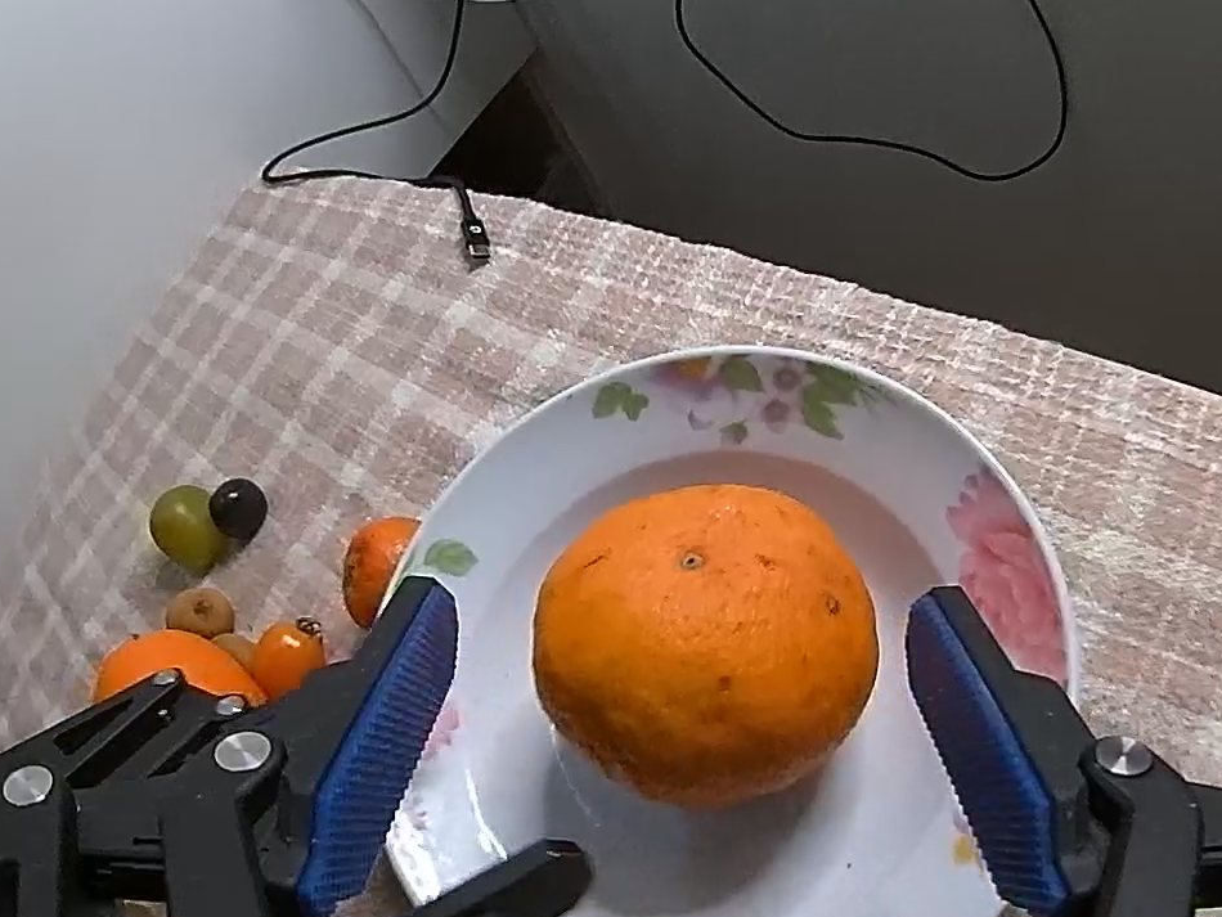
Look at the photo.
is the large orange at pixel 709,625 thinner than 10 cm across
[A] Yes
[B] No
Answer: A
Could you estimate how far the large orange at pixel 709,625 is from the camera?
[A] 26.9 cm
[B] 50.8 cm
[C] 14.3 cm
Answer: C
